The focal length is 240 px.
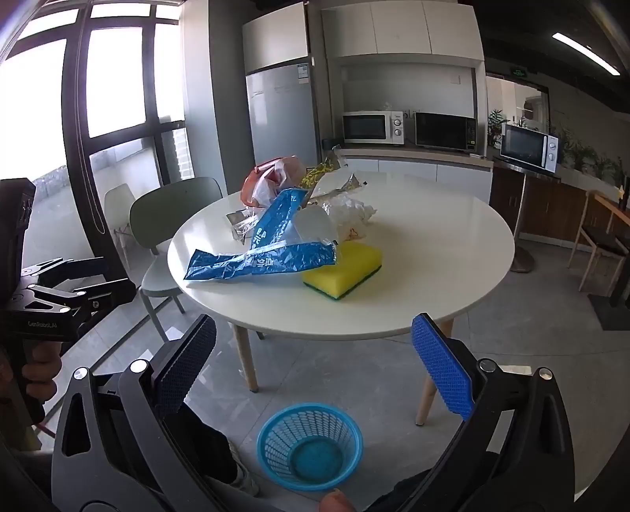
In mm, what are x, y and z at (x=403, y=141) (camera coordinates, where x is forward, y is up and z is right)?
(1468, 731, 618)

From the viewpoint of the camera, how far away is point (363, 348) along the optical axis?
1015mm

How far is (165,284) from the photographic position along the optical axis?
81.1 cm

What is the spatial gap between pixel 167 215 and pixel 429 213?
1.116 m

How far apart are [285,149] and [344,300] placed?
1535mm

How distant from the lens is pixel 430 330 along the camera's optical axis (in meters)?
0.096

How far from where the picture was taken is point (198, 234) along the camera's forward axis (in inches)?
18.32

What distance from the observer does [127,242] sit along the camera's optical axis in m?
1.919

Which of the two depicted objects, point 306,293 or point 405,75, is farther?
point 405,75

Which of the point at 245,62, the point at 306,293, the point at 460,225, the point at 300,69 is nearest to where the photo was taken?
the point at 306,293

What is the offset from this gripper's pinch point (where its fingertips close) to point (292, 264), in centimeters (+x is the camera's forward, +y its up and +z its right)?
(13.0, 1.9, -2.4)

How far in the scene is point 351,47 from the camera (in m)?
1.284

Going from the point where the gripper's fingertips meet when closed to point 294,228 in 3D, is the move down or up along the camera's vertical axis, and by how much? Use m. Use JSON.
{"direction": "up", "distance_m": 0.060}

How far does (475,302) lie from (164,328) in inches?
58.41

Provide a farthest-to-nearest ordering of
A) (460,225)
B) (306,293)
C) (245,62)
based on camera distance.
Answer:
(245,62)
(460,225)
(306,293)

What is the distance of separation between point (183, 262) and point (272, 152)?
143.9cm

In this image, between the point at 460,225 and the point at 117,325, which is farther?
the point at 117,325

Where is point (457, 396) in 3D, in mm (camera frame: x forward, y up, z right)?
(67, -56, 54)

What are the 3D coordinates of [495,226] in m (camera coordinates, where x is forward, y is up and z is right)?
(0.385, 0.045, 0.366)

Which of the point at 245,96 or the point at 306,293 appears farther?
the point at 245,96

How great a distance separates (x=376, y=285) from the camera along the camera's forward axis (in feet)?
0.899

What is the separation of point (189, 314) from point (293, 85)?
1.597 m

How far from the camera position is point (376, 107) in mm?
1723

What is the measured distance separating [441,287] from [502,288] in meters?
1.414

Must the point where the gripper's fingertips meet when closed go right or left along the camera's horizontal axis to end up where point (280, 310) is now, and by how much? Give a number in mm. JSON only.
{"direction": "left", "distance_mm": 36}

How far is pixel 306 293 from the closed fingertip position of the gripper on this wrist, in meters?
0.146

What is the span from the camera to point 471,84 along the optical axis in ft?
4.224
